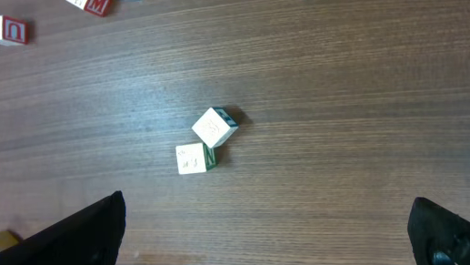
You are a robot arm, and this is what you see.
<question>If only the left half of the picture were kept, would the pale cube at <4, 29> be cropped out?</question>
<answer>no</answer>
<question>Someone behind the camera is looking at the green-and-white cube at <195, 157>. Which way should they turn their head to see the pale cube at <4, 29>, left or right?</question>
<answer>left</answer>
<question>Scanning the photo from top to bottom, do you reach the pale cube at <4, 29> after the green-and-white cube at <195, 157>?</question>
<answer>no</answer>
